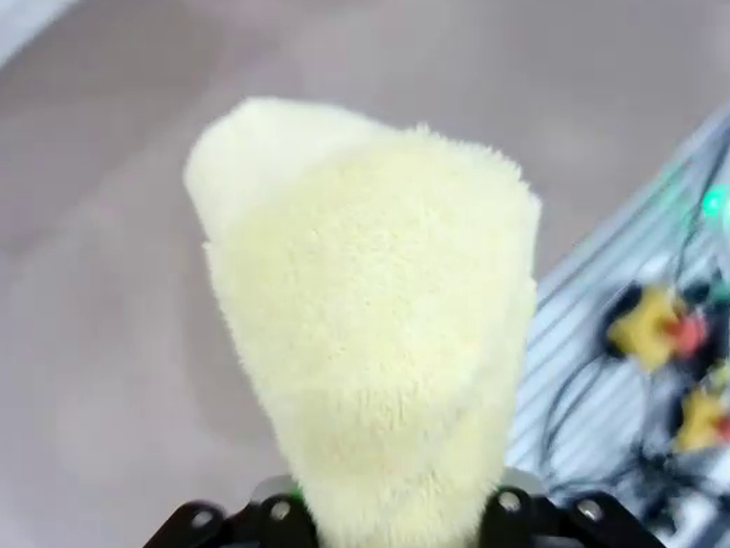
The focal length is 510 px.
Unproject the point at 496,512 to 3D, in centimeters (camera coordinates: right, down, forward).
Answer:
(2.7, 4.9, 9.5)

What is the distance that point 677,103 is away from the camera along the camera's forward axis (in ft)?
1.147

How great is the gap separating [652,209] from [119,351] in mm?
559

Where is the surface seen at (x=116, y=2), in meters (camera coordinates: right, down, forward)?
(-0.135, -0.148, 0.226)

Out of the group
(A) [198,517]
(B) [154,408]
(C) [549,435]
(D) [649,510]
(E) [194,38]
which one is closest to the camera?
(A) [198,517]

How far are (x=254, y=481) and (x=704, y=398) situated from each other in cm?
60.6

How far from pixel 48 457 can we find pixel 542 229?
0.354 meters

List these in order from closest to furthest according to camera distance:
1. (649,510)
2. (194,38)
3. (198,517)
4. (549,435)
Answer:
(198,517) < (194,38) < (549,435) < (649,510)

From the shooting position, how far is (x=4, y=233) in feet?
0.756

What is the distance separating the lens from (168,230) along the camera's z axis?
259 mm

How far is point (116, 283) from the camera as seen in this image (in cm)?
25.5

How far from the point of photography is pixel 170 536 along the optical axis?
90 mm

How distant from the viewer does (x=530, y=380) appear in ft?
1.714

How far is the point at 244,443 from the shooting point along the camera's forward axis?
11.58 inches

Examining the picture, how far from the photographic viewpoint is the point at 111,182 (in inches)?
9.65

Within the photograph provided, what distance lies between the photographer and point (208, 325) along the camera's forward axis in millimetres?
275

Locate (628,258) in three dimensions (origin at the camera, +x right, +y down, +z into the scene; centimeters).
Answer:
(30.2, -2.1, 53.2)

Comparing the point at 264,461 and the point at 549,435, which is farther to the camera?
the point at 549,435

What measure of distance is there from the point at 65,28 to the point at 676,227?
0.642 m

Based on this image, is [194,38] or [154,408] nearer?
[194,38]

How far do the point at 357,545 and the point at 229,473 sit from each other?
0.751 ft

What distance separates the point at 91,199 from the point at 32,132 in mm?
52
